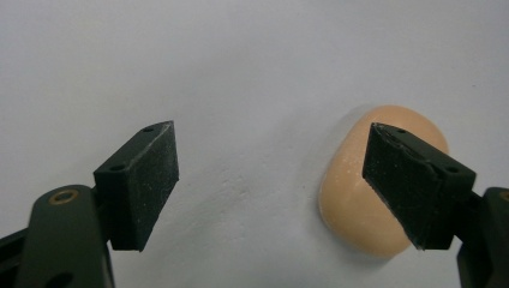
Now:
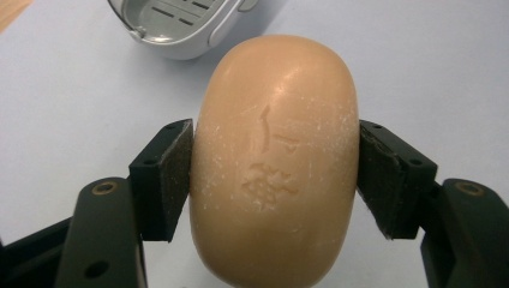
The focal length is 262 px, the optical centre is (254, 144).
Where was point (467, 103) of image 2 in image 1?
out of view
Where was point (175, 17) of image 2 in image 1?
out of view
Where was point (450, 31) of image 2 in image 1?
out of view
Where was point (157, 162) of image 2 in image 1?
on the gripper
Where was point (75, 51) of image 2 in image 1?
out of view
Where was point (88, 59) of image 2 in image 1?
out of view
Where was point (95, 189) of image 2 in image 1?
on the gripper
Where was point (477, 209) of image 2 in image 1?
on the gripper
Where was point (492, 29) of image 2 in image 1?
out of view
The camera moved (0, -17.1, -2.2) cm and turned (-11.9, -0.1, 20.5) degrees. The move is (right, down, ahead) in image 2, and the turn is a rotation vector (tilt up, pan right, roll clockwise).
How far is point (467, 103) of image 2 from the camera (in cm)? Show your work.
Same point in image 1: out of view, so can't triangulate
Estimated depth ≈ 20.8 cm
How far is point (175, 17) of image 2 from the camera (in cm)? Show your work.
Same point in image 1: out of view, so can't triangulate
Estimated depth ≈ 19.2 cm
